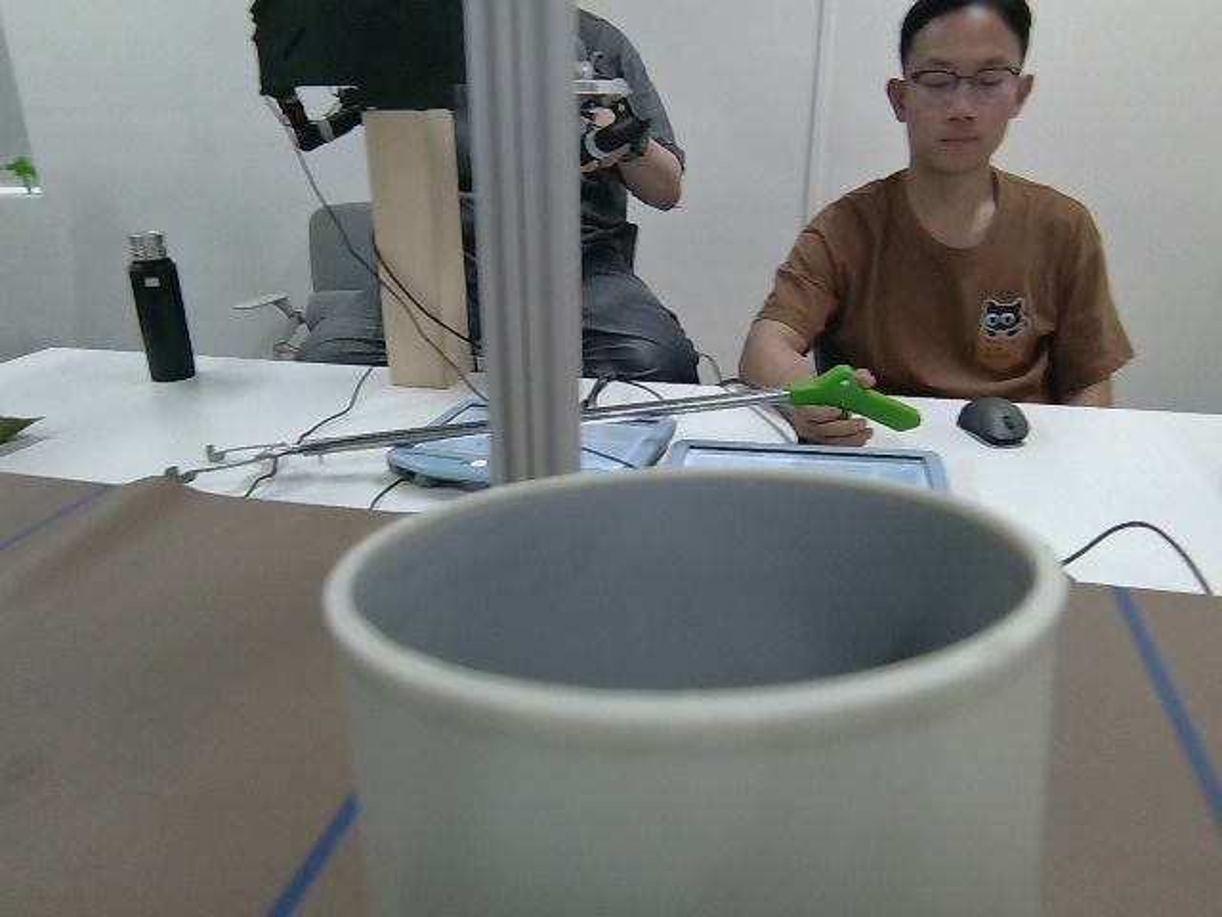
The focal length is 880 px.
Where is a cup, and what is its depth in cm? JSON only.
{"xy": [774, 763], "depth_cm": 7.2}
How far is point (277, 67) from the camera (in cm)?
123.8
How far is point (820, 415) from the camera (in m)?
1.015
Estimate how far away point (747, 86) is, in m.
2.287
